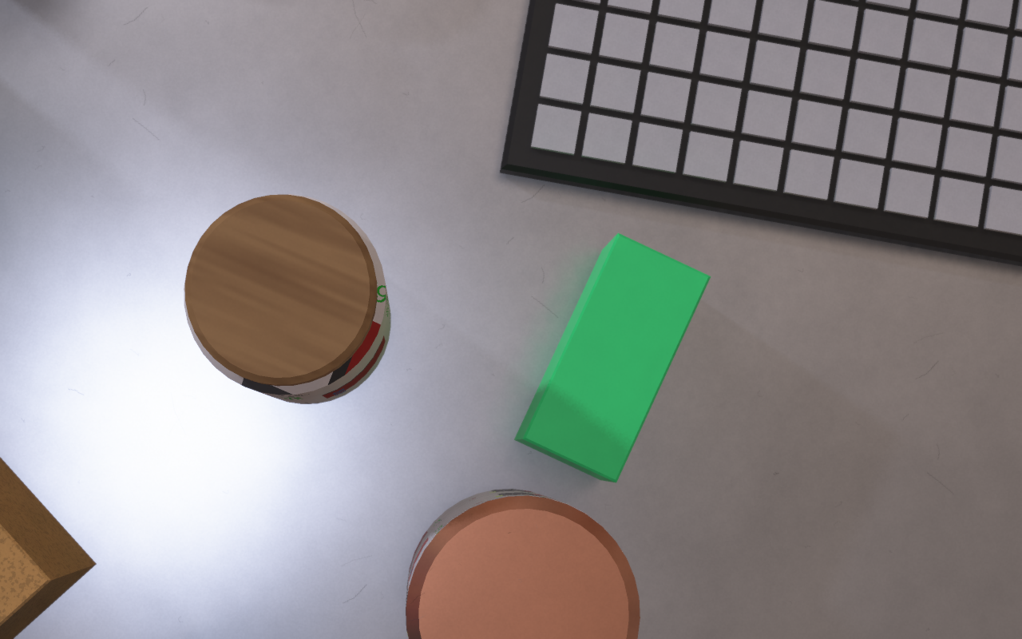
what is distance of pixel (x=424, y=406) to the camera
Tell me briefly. Approximately 716 mm.
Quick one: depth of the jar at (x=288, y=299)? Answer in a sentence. It's 568 mm away.
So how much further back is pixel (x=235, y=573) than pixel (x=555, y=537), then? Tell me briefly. 103 mm, approximately.
